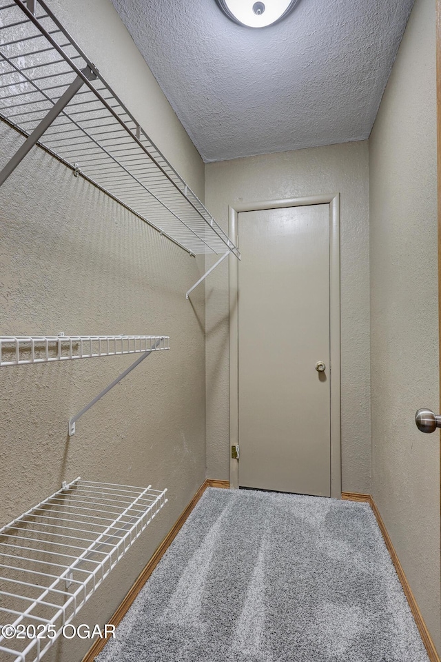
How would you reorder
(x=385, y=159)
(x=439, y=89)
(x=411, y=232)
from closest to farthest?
(x=439, y=89) < (x=411, y=232) < (x=385, y=159)

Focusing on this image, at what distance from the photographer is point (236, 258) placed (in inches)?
94.1

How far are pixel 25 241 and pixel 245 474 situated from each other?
202 cm

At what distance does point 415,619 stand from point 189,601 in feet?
2.79

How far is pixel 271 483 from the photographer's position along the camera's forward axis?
7.55ft

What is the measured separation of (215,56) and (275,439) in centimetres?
215

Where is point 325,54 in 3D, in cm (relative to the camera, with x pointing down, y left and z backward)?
(-125, -48, -156)

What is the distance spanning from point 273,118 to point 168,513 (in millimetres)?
2256

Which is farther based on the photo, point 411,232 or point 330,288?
point 330,288

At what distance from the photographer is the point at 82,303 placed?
112cm

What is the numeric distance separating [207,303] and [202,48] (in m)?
1.41

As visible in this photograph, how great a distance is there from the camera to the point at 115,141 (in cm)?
123

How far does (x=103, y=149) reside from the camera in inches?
37.6

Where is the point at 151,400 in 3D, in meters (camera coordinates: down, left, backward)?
(0.33, 0.32, -1.60)

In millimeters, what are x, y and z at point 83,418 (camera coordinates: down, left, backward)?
(287, 449, -1123)

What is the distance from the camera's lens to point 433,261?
1.13m

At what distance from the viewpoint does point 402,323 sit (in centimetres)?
146

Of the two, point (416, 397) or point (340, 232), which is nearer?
point (416, 397)

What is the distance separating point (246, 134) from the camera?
7.02 ft

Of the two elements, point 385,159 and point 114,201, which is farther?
point 385,159

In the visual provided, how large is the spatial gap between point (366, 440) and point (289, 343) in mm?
781

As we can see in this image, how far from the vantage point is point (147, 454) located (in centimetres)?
155

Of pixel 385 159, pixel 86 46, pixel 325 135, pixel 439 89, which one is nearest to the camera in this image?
pixel 439 89
